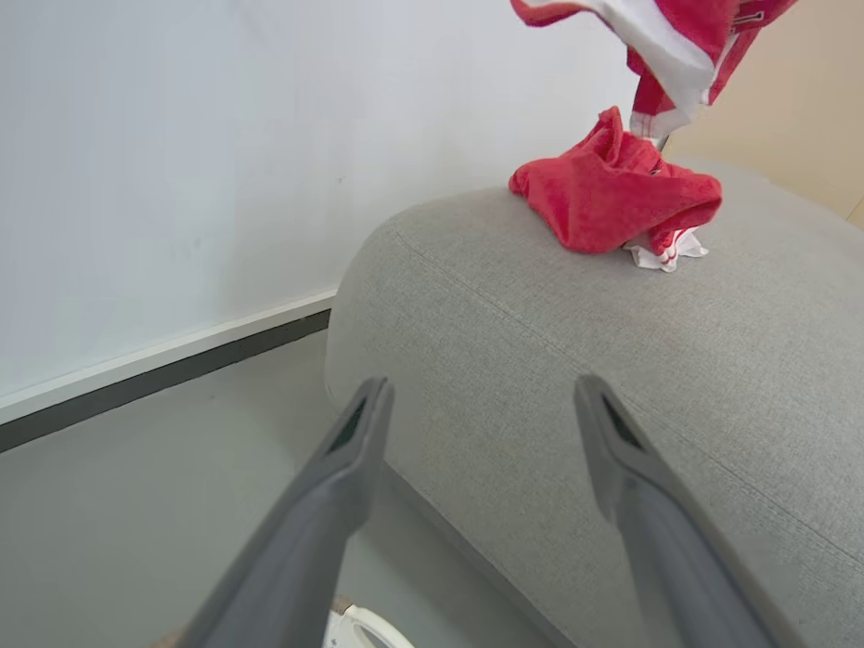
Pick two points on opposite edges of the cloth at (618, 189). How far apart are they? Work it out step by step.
Real size ≈ 12.4 cm
Edge pixels: (562, 243), (658, 152)
Apparent size = √((658 - 562)² + (243 - 152)²) = 132 px
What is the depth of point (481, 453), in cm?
38.1
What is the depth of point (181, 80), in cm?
41.9
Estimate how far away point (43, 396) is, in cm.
47.2
